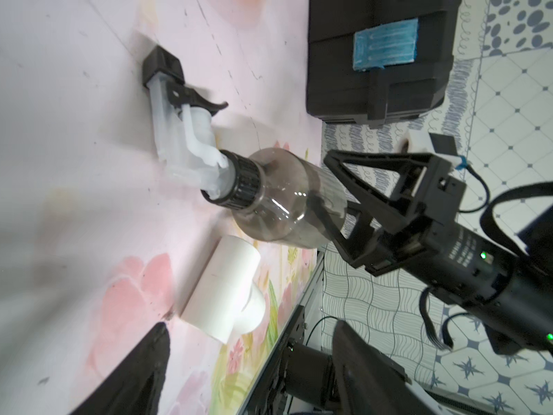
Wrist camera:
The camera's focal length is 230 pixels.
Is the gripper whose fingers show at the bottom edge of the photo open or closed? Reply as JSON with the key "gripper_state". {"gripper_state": "open"}
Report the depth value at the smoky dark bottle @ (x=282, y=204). The smoky dark bottle @ (x=282, y=204) is at a depth of 0.154 m.
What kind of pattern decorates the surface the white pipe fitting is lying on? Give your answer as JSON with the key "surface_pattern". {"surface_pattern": "floral"}
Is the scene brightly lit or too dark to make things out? Brightly lit
